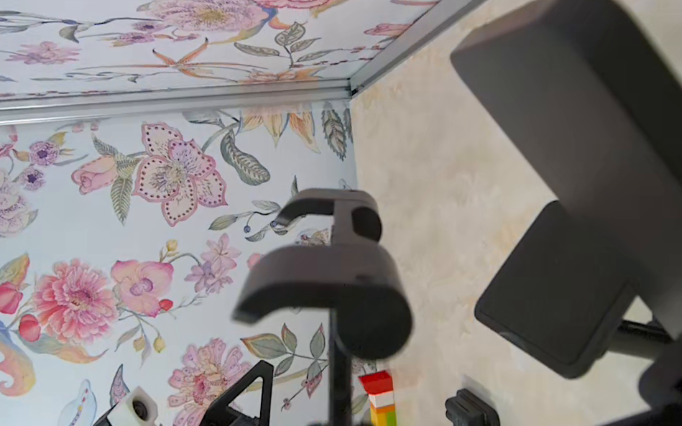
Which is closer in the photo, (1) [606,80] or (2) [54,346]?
(1) [606,80]

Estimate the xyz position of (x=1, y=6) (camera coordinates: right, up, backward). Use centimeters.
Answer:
(-29.5, 16.8, -41.3)

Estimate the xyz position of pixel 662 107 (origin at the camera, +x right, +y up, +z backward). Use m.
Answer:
(0.047, 0.014, -0.068)

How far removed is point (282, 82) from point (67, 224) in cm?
41.5

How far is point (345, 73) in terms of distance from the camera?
810 mm

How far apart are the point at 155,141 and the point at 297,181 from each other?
9.92 inches

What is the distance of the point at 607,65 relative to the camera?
2.67 inches

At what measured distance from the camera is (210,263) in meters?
0.85

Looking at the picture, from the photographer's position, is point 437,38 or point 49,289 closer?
point 437,38

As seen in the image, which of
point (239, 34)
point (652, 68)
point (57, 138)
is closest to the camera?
point (652, 68)

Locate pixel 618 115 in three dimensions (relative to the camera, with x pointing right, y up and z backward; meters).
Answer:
(0.042, 0.014, -0.071)

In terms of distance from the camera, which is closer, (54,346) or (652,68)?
(652,68)

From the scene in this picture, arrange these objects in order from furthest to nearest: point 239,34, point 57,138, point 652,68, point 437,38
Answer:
1. point 57,138
2. point 239,34
3. point 437,38
4. point 652,68

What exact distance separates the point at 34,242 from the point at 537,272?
31.89 inches

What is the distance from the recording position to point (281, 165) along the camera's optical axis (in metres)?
0.88

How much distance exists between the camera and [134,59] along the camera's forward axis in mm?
612

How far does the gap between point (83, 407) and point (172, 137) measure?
0.44 metres

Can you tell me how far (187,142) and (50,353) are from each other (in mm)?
383

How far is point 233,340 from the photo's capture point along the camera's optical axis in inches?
34.04

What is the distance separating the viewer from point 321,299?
75 millimetres

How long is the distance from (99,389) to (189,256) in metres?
0.24

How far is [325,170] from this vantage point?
2.934ft

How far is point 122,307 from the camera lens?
0.82 metres
